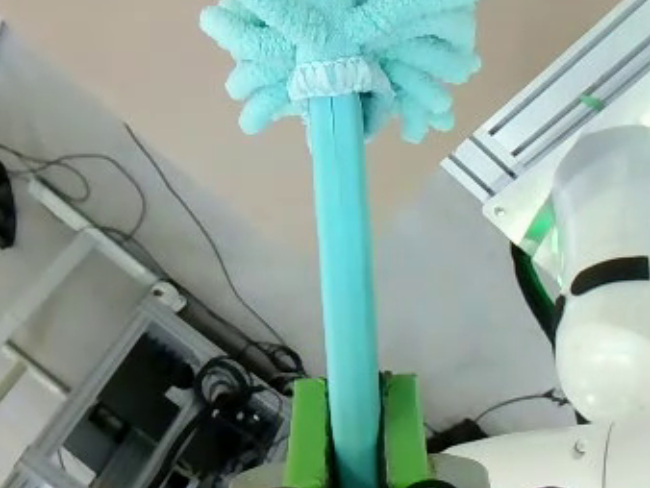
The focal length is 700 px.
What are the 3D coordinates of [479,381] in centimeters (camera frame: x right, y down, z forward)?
(42.3, 37.7, 185.8)

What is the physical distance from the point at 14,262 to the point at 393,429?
2.441 m

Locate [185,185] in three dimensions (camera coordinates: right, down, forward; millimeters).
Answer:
(-367, -153, 1810)

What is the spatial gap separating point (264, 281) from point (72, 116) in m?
0.701

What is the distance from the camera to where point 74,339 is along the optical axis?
2.428 meters

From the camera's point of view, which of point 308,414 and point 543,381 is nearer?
point 308,414

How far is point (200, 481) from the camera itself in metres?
1.883

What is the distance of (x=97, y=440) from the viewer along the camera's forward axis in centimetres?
226.1

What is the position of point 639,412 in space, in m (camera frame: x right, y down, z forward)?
(0.183, 0.099, 0.371)

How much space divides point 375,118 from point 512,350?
1.714 meters

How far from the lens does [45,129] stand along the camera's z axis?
186.6cm

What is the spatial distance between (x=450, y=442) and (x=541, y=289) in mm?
1455

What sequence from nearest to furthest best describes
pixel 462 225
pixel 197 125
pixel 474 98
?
pixel 474 98
pixel 197 125
pixel 462 225

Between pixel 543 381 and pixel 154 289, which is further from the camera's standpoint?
pixel 154 289

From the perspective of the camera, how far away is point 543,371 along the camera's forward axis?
5.791 ft

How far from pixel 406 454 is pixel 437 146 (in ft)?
1.279

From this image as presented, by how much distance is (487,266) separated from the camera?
1611 millimetres

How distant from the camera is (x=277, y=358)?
2090 mm

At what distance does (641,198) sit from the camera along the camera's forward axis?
49.3 cm

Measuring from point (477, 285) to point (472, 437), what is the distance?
554 millimetres

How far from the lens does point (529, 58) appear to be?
0.428 metres

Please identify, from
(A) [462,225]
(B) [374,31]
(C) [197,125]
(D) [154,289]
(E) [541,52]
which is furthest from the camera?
(D) [154,289]

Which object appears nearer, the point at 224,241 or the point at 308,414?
the point at 308,414
